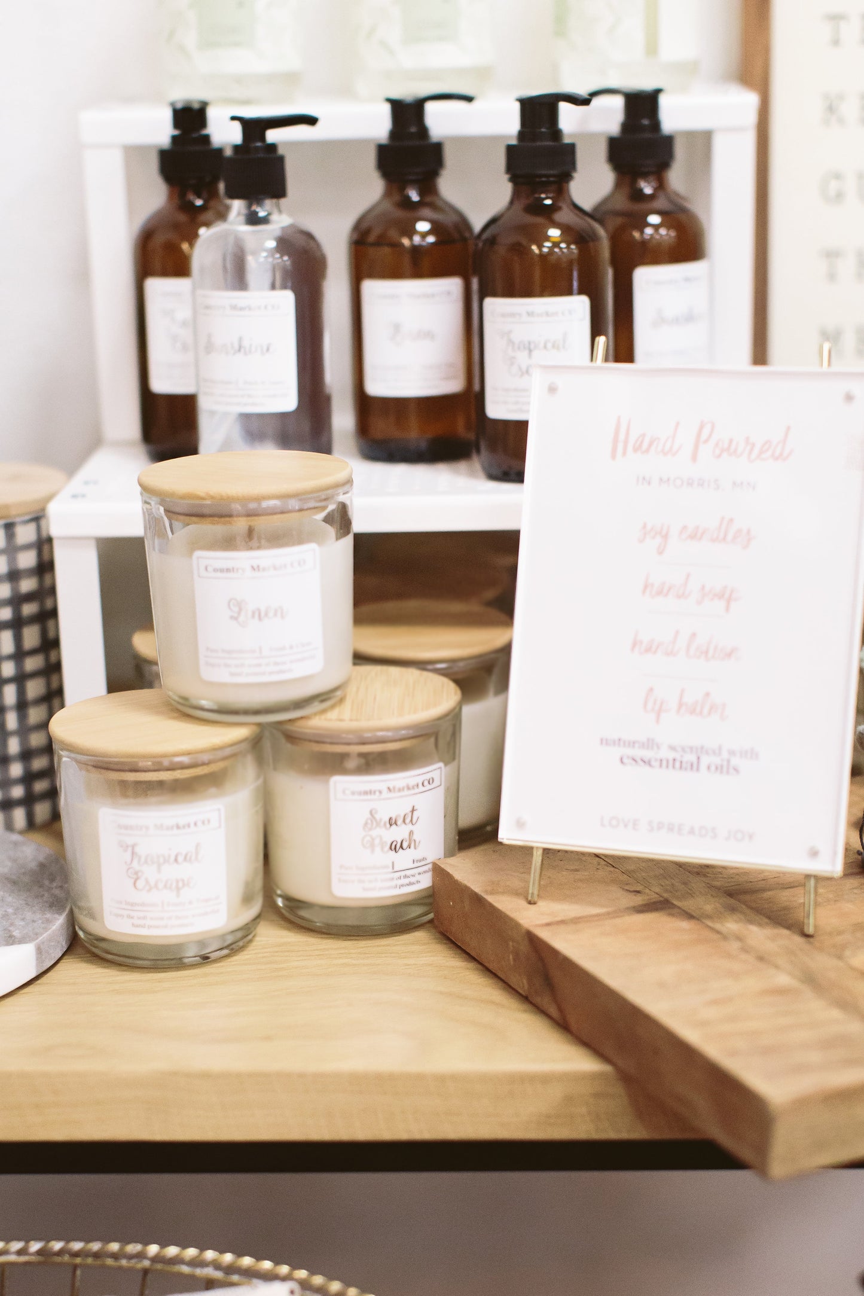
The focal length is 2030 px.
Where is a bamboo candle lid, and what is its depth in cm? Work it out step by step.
Pixel: (245, 476)
Edge pixels: (139, 481), (348, 470)
Apparent span = √((348 − 139)² + (481 − 470)²) = 209 px
True span ≈ 8.3 cm
Distance from the camera = focal length × true span / apparent span = 2030 × 8.3 / 209 = 80.6 cm
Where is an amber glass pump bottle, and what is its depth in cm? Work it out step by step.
Pixel: (535, 283)
Edge pixels: (508, 477), (558, 96)
Apparent span = √((558 − 508)² + (477 − 96)²) = 384 px
True span ≈ 16.9 cm
Distance from the camera = focal length × true span / apparent span = 2030 × 16.9 / 384 = 89.3 cm
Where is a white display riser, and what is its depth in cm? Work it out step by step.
Pixel: (376, 484)
Edge pixels: (49, 509), (754, 136)
Apparent span = √((754 − 49)² + (509 − 136)²) = 798 px
True span ≈ 38.3 cm
Distance from the camera = focal length × true span / apparent span = 2030 × 38.3 / 798 = 97.4 cm
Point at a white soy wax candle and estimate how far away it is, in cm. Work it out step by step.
Pixel: (159, 829)
Edge pixels: (128, 692), (191, 961)
Apparent span = √((191 − 128)² + (961 − 692)²) = 276 px
True span ≈ 11.0 cm
Distance from the camera = focal length × true span / apparent span = 2030 × 11.0 / 276 = 80.9 cm
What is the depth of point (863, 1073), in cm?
68.5
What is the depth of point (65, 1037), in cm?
77.8
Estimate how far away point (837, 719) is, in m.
0.77
